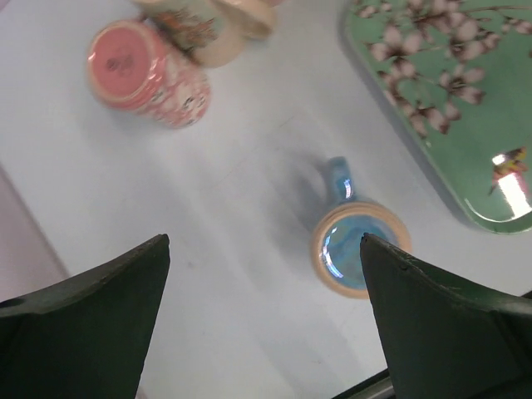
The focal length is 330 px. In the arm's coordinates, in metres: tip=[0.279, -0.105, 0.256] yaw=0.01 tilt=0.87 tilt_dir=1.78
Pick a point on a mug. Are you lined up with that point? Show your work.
Mug: at (335, 247)
Going straight down, the gripper lands at: (313, 210)
Error right in the picture ≈ 0.029 m
Error up in the picture ≈ -0.024 m
Picture right, in the arm's axes = (cos(yaw), sin(yaw)) = (cos(0.01), sin(0.01)) = (1.000, 0.010)
Picture up, in the arm's axes = (-sin(yaw), cos(yaw)) = (-0.010, 1.000)
Move = error right · picture right + error up · picture up = 0.029 · (1.000, 0.010) + (-0.024) · (-0.010, 1.000) = (0.029, -0.024) m
Target = tip + move = (0.279, -0.105) + (0.029, -0.024) = (0.308, -0.129) m
Length of the move = √(0.029² + (-0.024)²) = 0.038 m
Lined up (within 0.02 m)? 0.038 ≥ 0.02, so no
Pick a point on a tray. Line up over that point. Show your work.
Tray: at (450, 61)
Going straight down, the gripper lands at: (313, 210)
Error right in the picture ≈ 0.147 m
Error up in the picture ≈ 0.161 m
Picture right, in the arm's axes = (cos(yaw), sin(yaw)) = (cos(0.01), sin(0.01)) = (1.000, 0.010)
Picture up, in the arm's axes = (-sin(yaw), cos(yaw)) = (-0.010, 1.000)
Move = error right · picture right + error up · picture up = 0.147 · (1.000, 0.010) + 0.161 · (-0.010, 1.000) = (0.145, 0.162) m
Target = tip + move = (0.279, -0.105) + (0.145, 0.162) = (0.424, 0.057) m
Length of the move = √(0.145² + 0.162²) = 0.217 m
Lined up already (within 0.02 m)? 0.217 ≥ 0.02, so no
